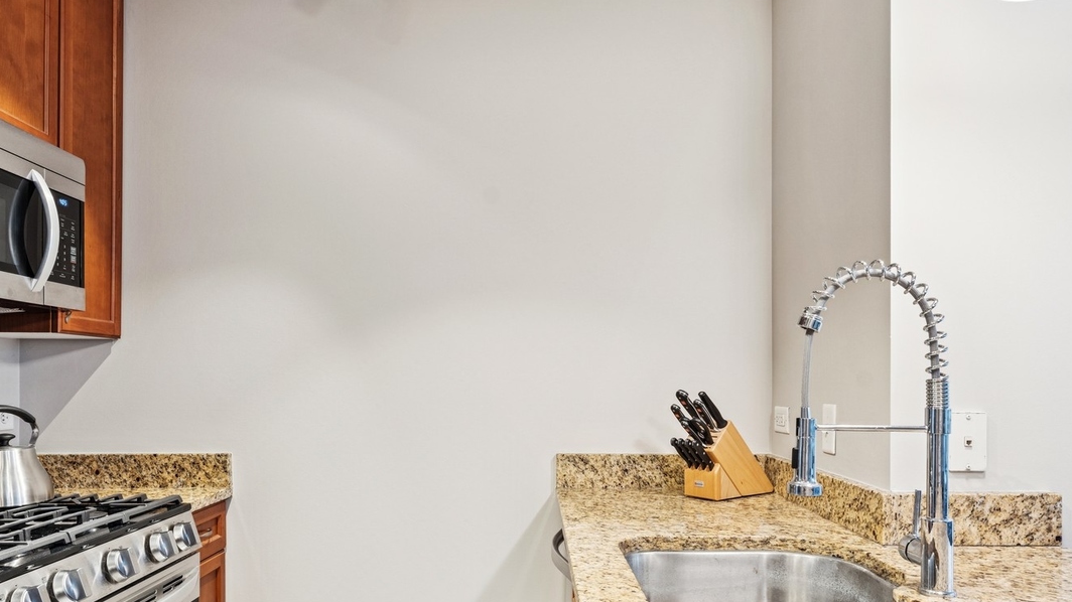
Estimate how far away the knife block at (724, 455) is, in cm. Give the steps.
Edges: (684, 484), (772, 484)
True span ≈ 25.6 cm
Span in pixels = 772 - 684 = 88 px
Focal length ≈ 730 px
Depth = focal length * true span / span in pixels = 730 * 25.6 / 88 = 212.4 cm
